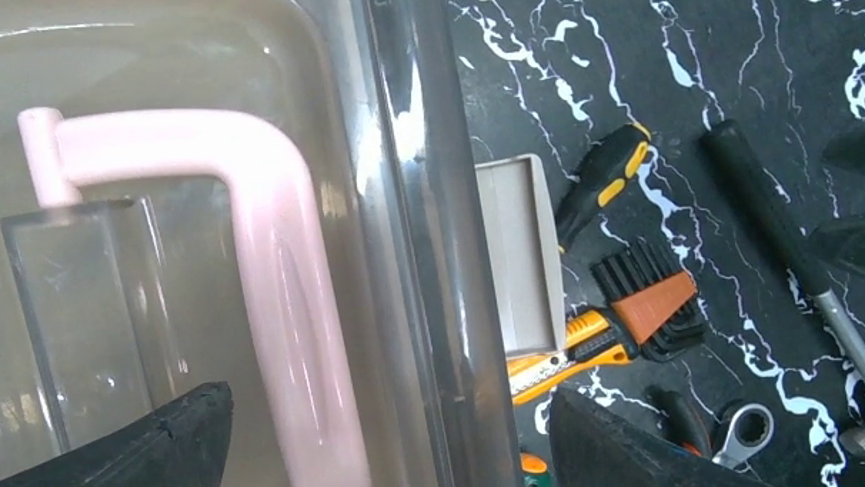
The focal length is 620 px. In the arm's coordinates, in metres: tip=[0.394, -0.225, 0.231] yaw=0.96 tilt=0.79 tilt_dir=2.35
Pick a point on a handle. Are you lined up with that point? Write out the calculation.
Handle: at (738, 164)
Where the gripper would land if lowered straight down: (384, 394)
Error right in the picture ≈ 0.247 m
Error up in the picture ≈ 0.091 m
Picture right, in the arm's axes = (cos(yaw), sin(yaw)) = (cos(0.96), sin(0.96)) = (0.574, 0.819)
Picture up, in the arm's axes = (-sin(yaw), cos(yaw)) = (-0.819, 0.574)
Move = error right × picture right + error up × picture up = 0.247 × (0.574, 0.819) + 0.091 × (-0.819, 0.574) = (0.067, 0.255) m
New position = tip + move = (0.394, -0.225) + (0.067, 0.255) = (0.461, 0.030) m
Distance to move = √(0.067² + 0.255²) = 0.264 m
Lined up (within 0.02 m)? 0.264 ≥ 0.02, so no
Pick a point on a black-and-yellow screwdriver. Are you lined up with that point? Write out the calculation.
Black-and-yellow screwdriver: at (611, 162)
Where the gripper would land if lowered straight down: (384, 394)
Error right in the picture ≈ 0.159 m
Error up in the picture ≈ 0.088 m
Picture right, in the arm's axes = (cos(yaw), sin(yaw)) = (cos(0.96), sin(0.96)) = (0.574, 0.819)
Picture up, in the arm's axes = (-sin(yaw), cos(yaw)) = (-0.819, 0.574)
Move = error right × picture right + error up × picture up = 0.159 × (0.574, 0.819) + 0.088 × (-0.819, 0.574) = (0.019, 0.181) m
New position = tip + move = (0.394, -0.225) + (0.019, 0.181) = (0.413, -0.044) m
Distance to move = √(0.019² + 0.181²) = 0.182 m
Lined up (within 0.02 m)? 0.182 ≥ 0.02, so no
